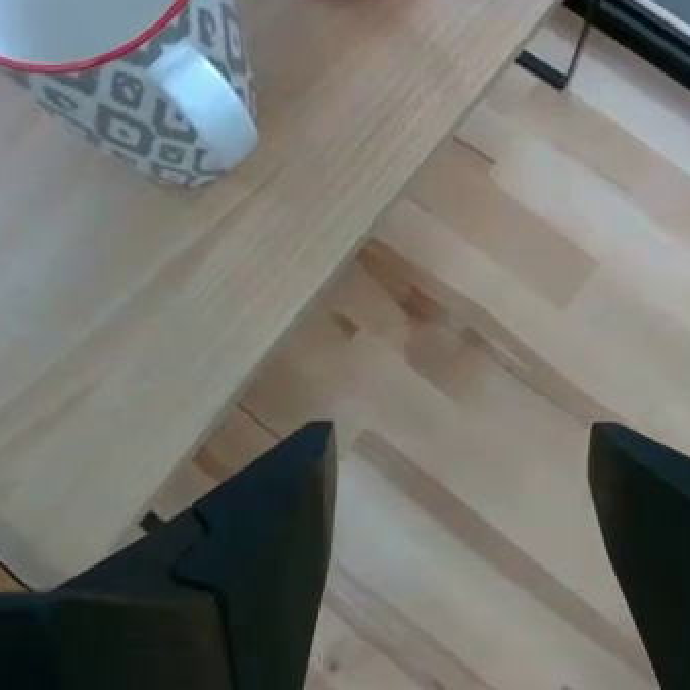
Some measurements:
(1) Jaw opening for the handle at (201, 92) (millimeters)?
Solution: 16
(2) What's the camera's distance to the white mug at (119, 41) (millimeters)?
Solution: 192
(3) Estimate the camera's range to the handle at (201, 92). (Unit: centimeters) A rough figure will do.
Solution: 20
